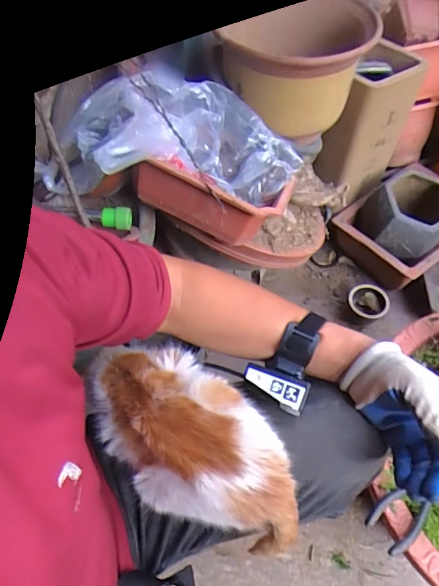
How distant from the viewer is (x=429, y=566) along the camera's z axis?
0.49 meters

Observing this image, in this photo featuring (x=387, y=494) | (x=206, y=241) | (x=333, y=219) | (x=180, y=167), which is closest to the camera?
(x=387, y=494)

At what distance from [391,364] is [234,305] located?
0.17 meters

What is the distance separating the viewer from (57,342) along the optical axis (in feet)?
0.91

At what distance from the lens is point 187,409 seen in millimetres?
365

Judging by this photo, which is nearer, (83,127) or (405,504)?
(405,504)

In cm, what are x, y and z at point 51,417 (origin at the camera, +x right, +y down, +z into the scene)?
(-10.7, 8.0, 26.9)

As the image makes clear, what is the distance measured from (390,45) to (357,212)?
40.6 cm

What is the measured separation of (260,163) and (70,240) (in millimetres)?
512

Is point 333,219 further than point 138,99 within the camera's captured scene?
Yes

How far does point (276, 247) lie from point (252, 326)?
0.38 meters

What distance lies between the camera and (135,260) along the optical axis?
1.283 ft

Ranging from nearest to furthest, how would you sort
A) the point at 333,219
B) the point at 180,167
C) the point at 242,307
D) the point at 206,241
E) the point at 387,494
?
1. the point at 242,307
2. the point at 387,494
3. the point at 180,167
4. the point at 206,241
5. the point at 333,219

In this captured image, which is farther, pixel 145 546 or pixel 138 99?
pixel 138 99

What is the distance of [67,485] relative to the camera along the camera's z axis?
0.28 meters

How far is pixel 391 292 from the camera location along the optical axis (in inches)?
40.09

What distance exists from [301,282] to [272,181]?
1.248 ft

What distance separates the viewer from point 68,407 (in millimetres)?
286

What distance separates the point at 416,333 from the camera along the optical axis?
65.4 cm

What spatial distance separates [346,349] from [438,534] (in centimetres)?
27.7

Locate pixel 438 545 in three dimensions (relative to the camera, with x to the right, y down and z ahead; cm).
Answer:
(26.5, 30.5, 50.9)

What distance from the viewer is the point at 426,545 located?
0.50 metres

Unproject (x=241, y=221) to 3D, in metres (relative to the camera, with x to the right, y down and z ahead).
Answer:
(0.036, -0.116, 0.681)
